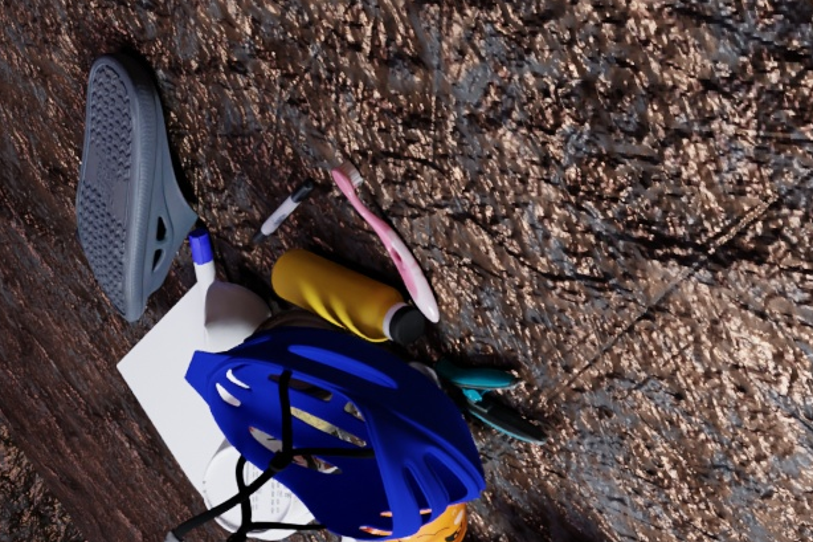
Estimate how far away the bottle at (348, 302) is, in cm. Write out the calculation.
Edges: (274, 265), (424, 334)
Real size parallel to the image plane ~ 12.7 cm
Size in the image = sqrt((424 - 274)**2 + (334 - 265)**2) = 165 px
Focal length ~ 1210 px
Depth = focal length * real size / size in the image = 1210 * 12.7 / 165 = 93.1 cm
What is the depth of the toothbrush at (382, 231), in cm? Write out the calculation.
Edges: (339, 165), (439, 318)
Real size parallel to the image plane ~ 12.9 cm
Size in the image = sqrt((439 - 339)**2 + (318 - 165)**2) = 183 px
Depth = focal length * real size / size in the image = 1210 * 12.9 / 183 = 85.3 cm
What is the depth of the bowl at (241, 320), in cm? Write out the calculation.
Edges: (220, 280), (220, 352)
Real size parallel to the image plane ~ 6.6 cm
Size in the image = 352 - 280 = 72 px
Depth = focal length * real size / size in the image = 1210 * 6.6 / 72 = 110.9 cm
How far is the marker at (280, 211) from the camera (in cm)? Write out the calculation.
Edges: (313, 180), (254, 242)
Real size parallel to the image plane ~ 6.8 cm
Size in the image = sqrt((313 - 254)**2 + (242 - 180)**2) = 86 px
Depth = focal length * real size / size in the image = 1210 * 6.8 / 86 = 95.7 cm
